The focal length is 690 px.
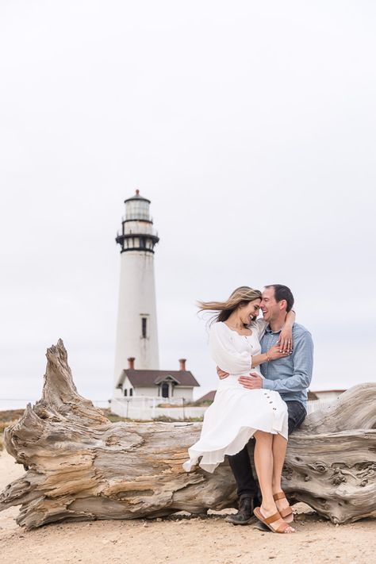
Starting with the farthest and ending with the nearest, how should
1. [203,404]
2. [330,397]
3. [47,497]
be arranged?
[203,404] → [330,397] → [47,497]

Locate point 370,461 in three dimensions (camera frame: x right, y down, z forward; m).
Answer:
(1.82, 1.79, 6.88)

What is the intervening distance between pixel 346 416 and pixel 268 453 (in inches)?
54.6

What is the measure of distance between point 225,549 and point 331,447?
5.49ft

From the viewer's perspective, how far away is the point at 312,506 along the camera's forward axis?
22.8 ft

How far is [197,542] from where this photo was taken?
6.25 m

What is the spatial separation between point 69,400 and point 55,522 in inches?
52.9

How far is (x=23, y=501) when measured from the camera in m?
7.39

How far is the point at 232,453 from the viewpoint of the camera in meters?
6.44

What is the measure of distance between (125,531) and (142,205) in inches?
1559

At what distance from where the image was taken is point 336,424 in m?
7.31

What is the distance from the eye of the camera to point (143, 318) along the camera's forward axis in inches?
1678

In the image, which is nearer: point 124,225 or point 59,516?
point 59,516

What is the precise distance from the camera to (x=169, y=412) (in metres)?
31.2

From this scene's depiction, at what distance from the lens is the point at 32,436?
24.1 feet

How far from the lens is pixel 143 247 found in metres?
44.4

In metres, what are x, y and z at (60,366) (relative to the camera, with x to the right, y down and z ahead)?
(-1.46, 0.97, 7.91)

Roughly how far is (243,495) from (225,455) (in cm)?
48

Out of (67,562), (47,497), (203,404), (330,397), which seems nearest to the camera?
(67,562)

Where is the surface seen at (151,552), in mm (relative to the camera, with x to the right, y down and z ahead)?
(-321, 2408, 6129)

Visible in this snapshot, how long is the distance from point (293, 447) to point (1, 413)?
2919 centimetres

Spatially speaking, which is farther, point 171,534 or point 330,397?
point 330,397

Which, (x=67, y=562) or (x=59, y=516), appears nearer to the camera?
(x=67, y=562)
